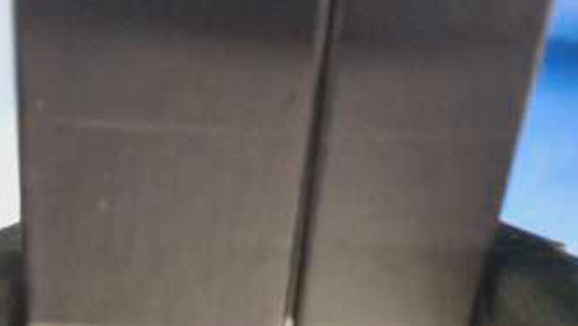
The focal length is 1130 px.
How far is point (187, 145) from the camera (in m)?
0.107
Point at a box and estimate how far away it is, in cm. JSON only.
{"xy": [258, 114], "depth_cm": 10.5}
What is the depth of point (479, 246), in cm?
11.7
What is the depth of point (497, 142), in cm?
10.9
